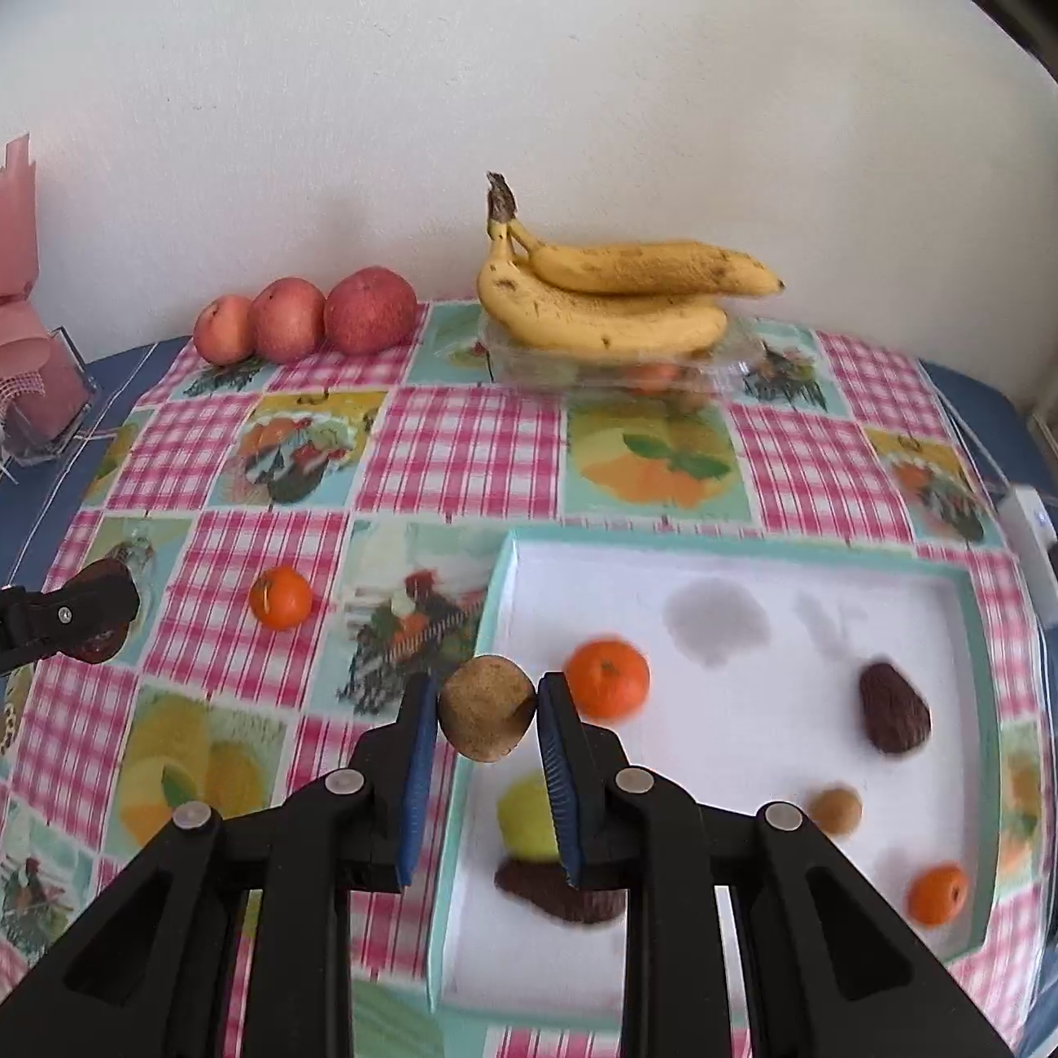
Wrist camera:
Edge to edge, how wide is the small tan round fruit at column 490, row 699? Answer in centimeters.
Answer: About 2.4 cm.
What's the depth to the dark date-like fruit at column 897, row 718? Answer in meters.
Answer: About 0.169 m.
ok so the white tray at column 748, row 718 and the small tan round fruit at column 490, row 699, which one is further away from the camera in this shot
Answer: The white tray.
